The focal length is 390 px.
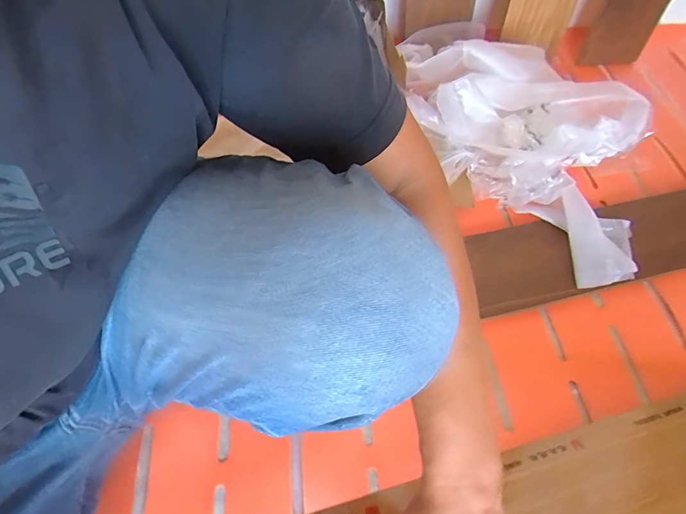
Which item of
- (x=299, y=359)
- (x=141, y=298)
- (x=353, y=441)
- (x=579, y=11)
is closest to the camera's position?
(x=299, y=359)

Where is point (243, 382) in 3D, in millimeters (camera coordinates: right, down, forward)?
(-46, 58, 183)

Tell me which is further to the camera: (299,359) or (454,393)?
(454,393)

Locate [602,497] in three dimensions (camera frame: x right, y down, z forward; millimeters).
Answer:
(282, 260, 426)

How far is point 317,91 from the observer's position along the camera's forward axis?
25.6 cm

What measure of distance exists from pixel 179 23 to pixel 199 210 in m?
0.094

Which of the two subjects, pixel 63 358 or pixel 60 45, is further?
pixel 63 358

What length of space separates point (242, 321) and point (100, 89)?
0.135 m

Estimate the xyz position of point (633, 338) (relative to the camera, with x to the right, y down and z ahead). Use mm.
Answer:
(455, 127, 616)

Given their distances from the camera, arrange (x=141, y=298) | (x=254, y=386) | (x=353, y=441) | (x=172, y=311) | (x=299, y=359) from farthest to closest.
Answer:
(x=353, y=441)
(x=141, y=298)
(x=172, y=311)
(x=254, y=386)
(x=299, y=359)

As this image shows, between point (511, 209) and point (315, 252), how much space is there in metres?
0.648

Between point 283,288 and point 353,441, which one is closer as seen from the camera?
point 283,288

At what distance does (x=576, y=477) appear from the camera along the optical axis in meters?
0.439

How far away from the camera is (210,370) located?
0.199 m

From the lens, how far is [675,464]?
0.468 meters

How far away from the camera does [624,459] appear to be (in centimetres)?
46.2

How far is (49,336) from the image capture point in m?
0.233

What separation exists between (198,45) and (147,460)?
0.535 m

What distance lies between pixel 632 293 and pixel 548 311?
0.447ft

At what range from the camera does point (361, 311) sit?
0.159 meters

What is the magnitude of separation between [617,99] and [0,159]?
0.785 metres

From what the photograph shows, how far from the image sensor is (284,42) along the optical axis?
23.1 cm

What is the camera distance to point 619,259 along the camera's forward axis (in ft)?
2.162
